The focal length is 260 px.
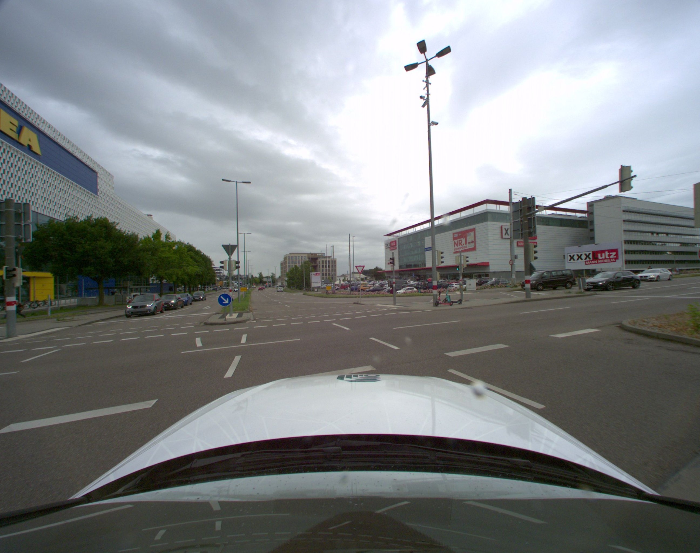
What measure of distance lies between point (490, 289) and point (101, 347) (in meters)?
33.8

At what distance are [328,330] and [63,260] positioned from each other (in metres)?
36.0

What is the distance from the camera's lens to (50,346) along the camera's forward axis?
8.79m

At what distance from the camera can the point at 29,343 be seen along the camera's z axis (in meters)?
9.63

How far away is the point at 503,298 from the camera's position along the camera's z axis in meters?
18.3

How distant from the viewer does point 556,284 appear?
82.4 ft

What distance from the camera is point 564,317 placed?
8597 millimetres

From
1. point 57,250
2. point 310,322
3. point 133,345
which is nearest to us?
point 133,345

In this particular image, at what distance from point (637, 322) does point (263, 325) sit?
1172cm

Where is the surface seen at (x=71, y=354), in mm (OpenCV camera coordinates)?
(-7911, 2177, 7309)

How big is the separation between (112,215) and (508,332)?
9533 centimetres

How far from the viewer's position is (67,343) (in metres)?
9.30

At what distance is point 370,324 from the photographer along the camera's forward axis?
9409 mm

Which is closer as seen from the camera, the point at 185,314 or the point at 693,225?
the point at 693,225

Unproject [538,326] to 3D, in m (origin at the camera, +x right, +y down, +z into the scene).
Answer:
(5.13, 1.43, 7.31)

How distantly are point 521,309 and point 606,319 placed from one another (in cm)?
363

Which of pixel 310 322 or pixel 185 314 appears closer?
pixel 310 322

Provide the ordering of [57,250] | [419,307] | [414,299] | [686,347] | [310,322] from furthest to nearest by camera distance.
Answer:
[57,250], [414,299], [419,307], [310,322], [686,347]

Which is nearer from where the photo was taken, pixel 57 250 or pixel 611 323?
pixel 611 323

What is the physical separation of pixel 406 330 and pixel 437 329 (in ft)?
2.97

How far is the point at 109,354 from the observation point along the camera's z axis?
22.7ft

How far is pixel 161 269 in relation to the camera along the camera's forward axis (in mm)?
53840

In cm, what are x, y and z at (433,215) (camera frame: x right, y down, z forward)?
(446, -333, 1490)
